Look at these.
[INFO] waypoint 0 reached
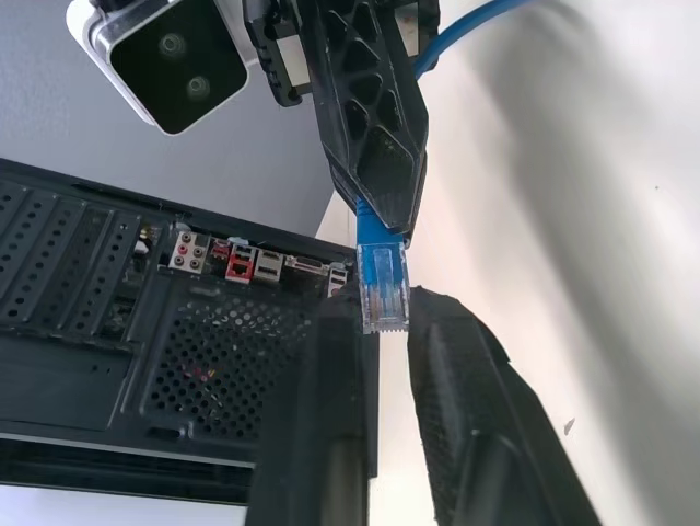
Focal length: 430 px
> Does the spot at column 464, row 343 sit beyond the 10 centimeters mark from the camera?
no
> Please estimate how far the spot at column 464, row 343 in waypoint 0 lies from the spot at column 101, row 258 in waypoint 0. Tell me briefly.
Approximately 30.8 centimeters.
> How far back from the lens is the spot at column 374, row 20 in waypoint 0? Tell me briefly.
10.5 centimeters.
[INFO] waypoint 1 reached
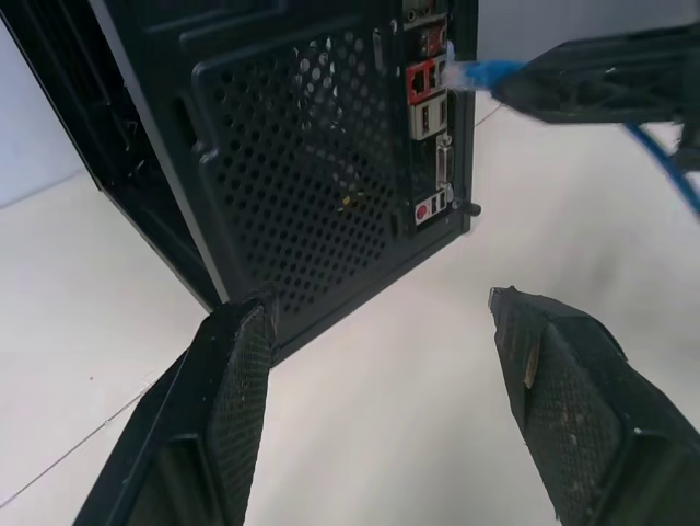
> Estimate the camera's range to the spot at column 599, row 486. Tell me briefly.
6.1 centimeters.
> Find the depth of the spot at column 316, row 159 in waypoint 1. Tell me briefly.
It's roughly 21.2 centimeters from the lens.
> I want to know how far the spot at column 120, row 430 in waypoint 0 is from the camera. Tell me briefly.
I'd estimate 26.0 centimeters.
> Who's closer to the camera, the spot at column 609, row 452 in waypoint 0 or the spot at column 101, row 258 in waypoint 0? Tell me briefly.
The spot at column 609, row 452 in waypoint 0.
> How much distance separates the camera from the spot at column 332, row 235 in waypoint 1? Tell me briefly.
23.9 centimeters.
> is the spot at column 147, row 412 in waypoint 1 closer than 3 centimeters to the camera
no
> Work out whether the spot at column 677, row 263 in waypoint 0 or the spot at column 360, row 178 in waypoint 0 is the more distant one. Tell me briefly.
Probably the spot at column 677, row 263 in waypoint 0.
